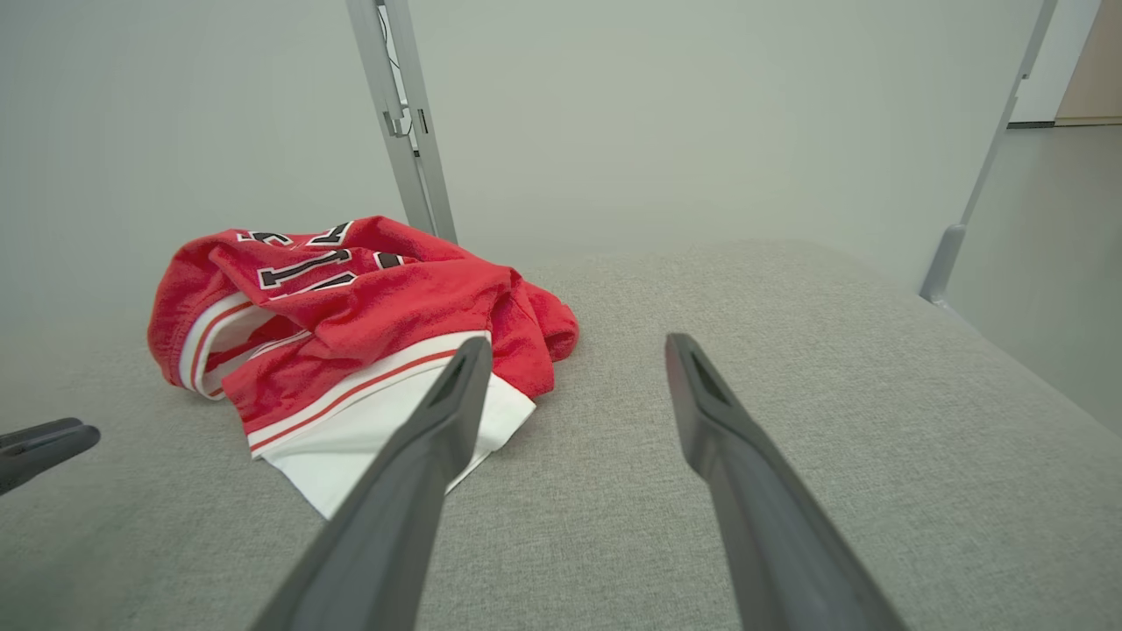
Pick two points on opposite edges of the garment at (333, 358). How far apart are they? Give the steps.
Actual size ≈ 18.1 cm
Edges: (252, 457), (434, 237)
Size in the image = √((434 − 252)² + (457 − 237)²) = 286 px
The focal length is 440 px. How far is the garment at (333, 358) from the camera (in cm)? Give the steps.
Distance = focal length × actual size / size in the image = 440 × 18.1 / 286 = 27.8 cm
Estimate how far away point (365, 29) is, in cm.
60.2
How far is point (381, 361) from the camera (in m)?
0.26
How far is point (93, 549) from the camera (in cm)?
21.8
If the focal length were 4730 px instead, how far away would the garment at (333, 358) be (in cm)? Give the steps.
Distance = focal length × actual size / size in the image = 4730 × 18.1 / 286 = 299.3 cm
